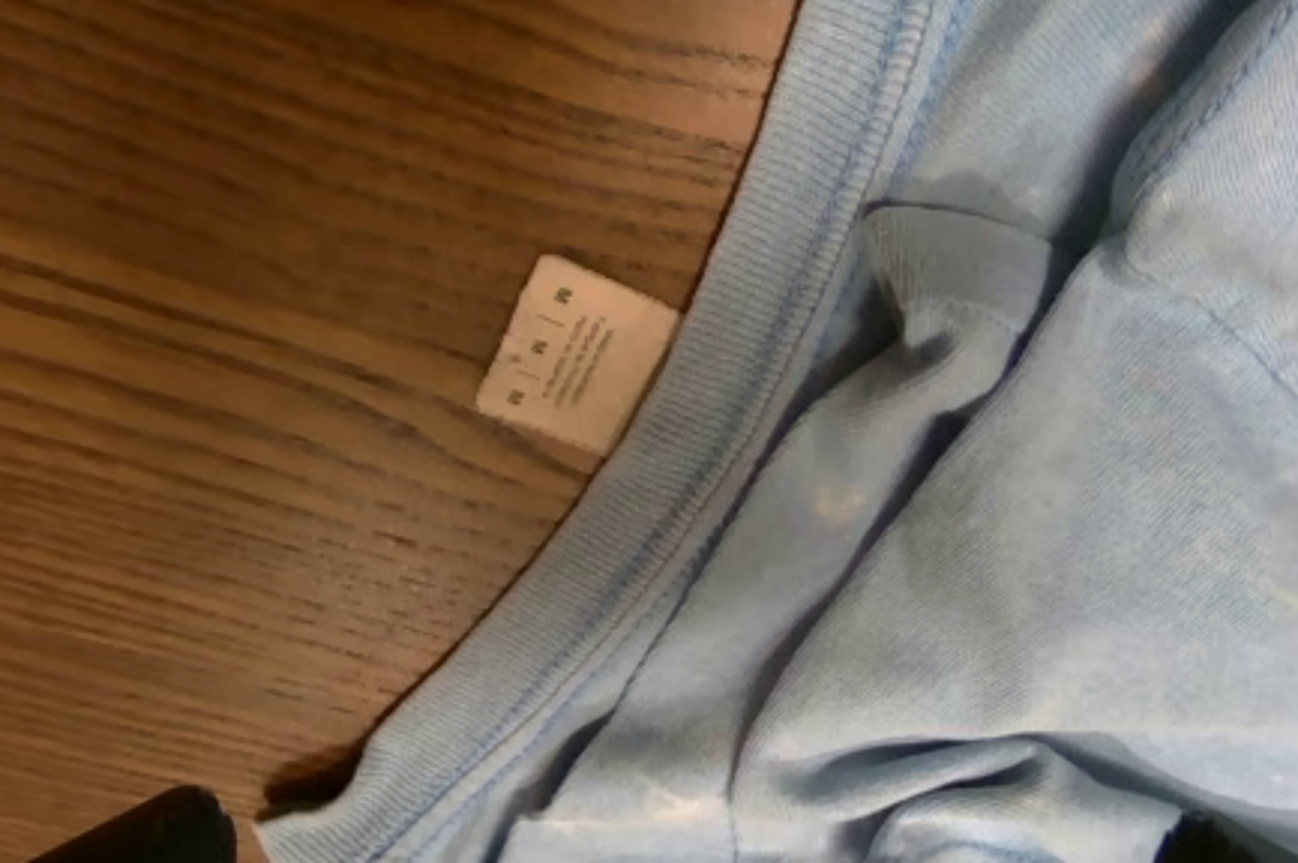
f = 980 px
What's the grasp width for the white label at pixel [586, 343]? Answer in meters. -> Approximately 0.022 meters
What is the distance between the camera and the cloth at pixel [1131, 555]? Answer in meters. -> Approximately 0.148 meters
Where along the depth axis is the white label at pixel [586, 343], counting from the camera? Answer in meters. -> Approximately 0.147 meters
